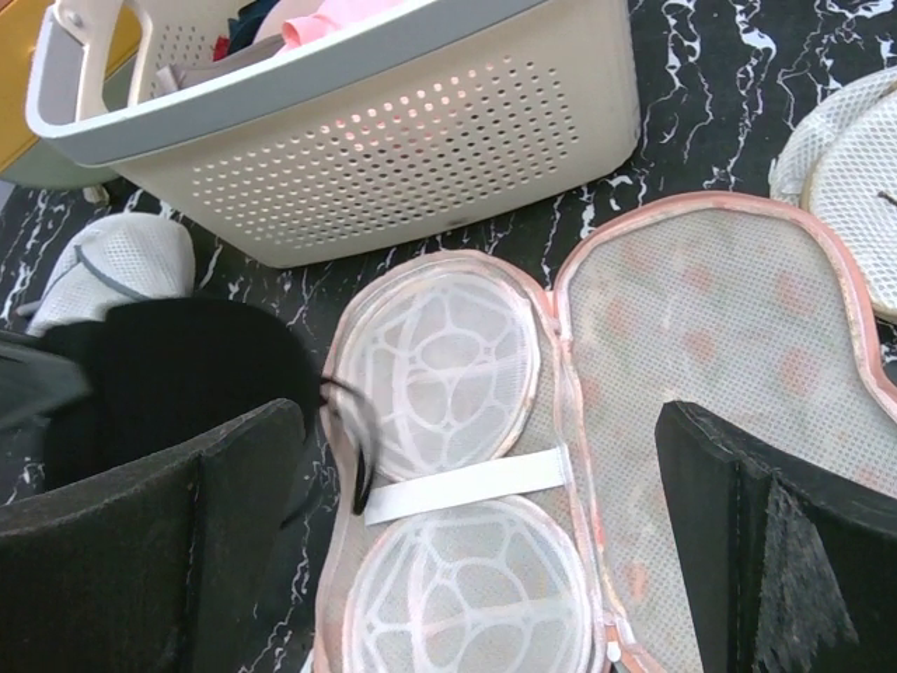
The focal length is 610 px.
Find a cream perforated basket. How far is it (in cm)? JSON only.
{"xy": [446, 112], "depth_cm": 34.8}
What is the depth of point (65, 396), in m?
0.207
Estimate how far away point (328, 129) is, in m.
0.348
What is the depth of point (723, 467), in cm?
10.7
